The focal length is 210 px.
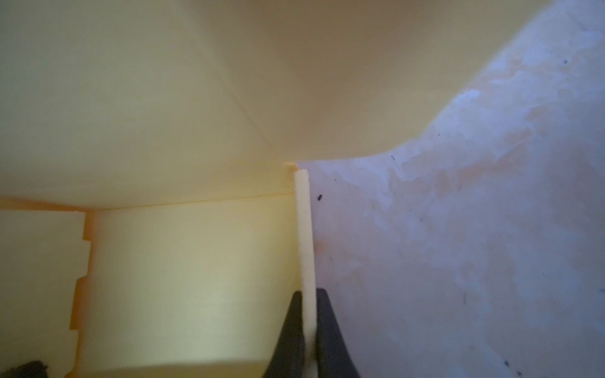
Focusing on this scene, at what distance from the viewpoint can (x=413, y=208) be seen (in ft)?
0.385

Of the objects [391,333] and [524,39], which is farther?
[524,39]

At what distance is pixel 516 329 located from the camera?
0.318 feet

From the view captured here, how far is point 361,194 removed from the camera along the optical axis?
0.123 meters

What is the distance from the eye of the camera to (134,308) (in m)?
0.121

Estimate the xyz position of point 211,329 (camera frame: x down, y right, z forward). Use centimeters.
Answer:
(7.2, -5.1, 11.3)

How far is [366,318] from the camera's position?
0.350ft

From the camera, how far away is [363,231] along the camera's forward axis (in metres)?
0.118

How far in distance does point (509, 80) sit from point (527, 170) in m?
0.054

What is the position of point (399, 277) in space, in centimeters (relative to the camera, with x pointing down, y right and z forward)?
(4.5, 4.8, 11.0)

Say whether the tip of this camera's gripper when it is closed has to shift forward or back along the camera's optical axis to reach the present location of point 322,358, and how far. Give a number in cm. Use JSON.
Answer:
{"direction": "back", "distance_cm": 3.6}

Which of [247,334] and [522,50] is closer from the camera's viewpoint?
[247,334]

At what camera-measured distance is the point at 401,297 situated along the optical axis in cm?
10.7

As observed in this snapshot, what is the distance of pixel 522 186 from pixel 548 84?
6.3 centimetres

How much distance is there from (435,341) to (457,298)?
0.072 ft

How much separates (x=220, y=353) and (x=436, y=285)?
0.115 m

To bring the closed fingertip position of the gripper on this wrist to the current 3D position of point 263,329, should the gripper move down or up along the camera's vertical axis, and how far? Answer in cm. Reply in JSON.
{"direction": "down", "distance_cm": 2.0}

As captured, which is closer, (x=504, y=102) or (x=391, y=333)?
(x=391, y=333)

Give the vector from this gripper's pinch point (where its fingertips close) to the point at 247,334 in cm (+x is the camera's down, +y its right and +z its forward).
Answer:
(2.3, -3.0, 1.6)

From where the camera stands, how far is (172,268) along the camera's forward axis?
0.407 ft

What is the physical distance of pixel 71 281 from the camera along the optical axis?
0.123 meters

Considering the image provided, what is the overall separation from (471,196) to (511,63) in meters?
0.087

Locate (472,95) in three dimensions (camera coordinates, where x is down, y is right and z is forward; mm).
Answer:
(-51, 101, 129)

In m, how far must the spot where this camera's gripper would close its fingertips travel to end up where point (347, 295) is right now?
0.028

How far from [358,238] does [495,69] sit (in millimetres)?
131
